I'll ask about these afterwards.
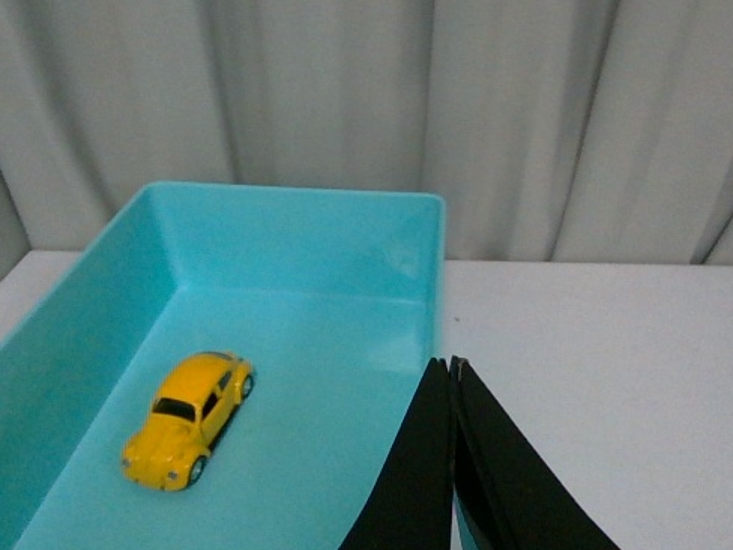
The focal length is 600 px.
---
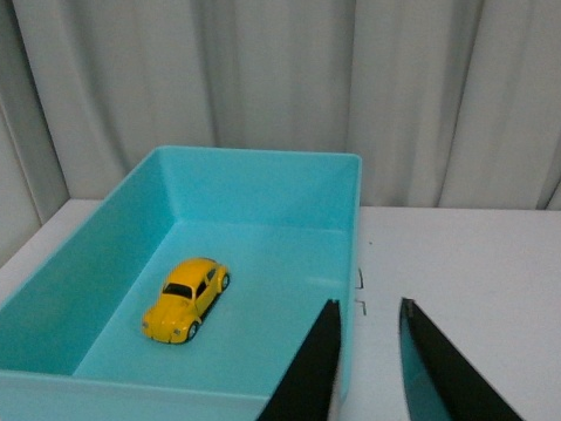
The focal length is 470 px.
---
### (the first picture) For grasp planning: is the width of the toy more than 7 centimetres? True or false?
False

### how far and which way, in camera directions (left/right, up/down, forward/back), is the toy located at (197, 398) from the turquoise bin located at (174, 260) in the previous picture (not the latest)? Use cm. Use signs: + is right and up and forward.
6.4, -7.8, -14.4

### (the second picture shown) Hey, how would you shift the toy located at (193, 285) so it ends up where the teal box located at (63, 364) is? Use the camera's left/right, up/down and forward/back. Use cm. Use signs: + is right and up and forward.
-9.2, -5.5, -4.9

